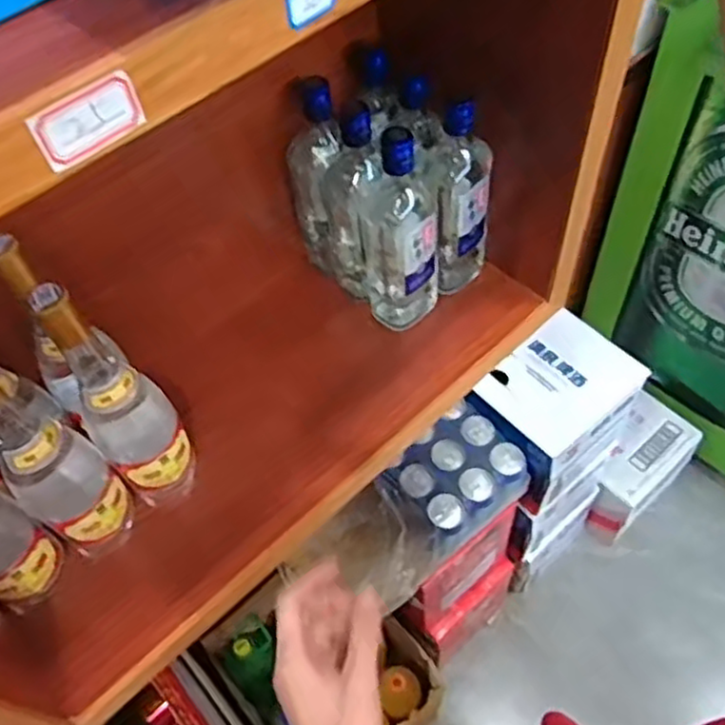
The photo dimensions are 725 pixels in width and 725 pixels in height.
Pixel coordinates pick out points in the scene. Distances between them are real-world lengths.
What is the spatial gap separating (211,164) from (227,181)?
2.4 cm

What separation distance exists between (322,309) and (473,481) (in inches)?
16.99

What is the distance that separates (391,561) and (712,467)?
95.2 centimetres

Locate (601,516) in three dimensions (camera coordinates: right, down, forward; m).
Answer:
(0.530, 0.340, 1.559)

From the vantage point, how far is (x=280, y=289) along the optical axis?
79.6 centimetres

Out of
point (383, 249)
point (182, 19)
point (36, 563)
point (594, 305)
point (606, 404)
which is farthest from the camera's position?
point (594, 305)

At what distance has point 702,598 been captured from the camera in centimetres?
154.2

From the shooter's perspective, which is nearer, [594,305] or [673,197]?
[673,197]

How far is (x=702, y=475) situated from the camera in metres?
1.66

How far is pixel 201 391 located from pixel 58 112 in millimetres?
512

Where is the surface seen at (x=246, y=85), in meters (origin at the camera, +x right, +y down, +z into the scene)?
(-0.116, -0.278, 0.705)

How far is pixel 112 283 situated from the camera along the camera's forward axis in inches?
28.10

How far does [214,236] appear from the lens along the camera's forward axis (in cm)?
75.3

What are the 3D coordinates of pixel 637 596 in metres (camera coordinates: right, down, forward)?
(0.618, 0.524, 1.579)

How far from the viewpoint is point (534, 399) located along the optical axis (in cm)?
114.9

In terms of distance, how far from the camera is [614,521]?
1.54 meters

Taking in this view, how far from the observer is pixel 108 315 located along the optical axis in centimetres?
71.5

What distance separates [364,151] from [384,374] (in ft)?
0.84

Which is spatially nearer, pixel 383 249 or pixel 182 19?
pixel 182 19

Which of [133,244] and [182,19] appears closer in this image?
[182,19]

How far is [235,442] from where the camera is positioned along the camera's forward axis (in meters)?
0.77

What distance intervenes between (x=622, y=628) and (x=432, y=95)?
1333mm

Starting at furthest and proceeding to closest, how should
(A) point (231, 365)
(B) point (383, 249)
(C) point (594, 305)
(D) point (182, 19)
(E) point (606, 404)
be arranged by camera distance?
(C) point (594, 305), (E) point (606, 404), (A) point (231, 365), (B) point (383, 249), (D) point (182, 19)
